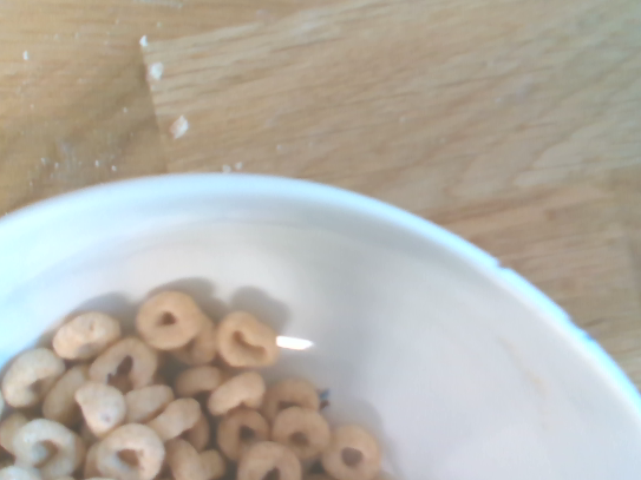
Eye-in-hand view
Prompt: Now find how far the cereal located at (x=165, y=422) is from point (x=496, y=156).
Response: roughly 3.6 in

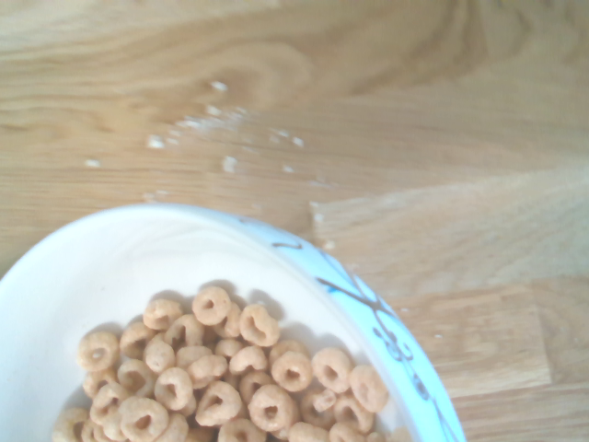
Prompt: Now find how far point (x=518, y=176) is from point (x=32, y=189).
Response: roughly 9.3 in

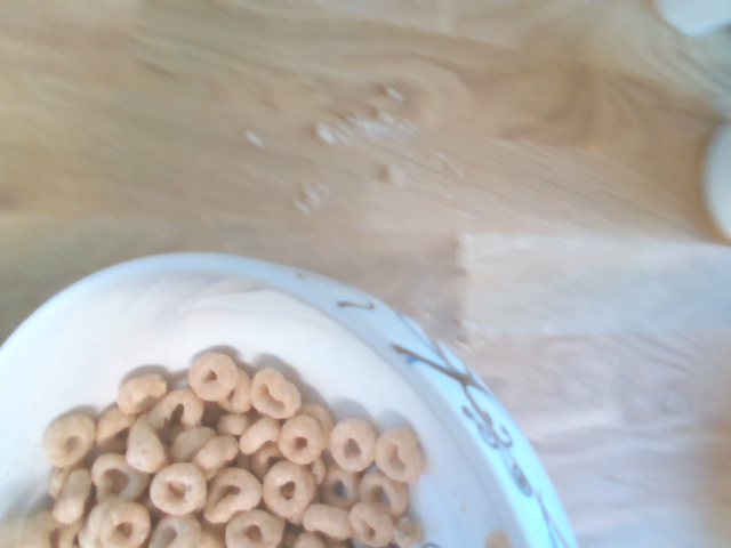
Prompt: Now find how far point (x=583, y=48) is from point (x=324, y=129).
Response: roughly 6.8 in

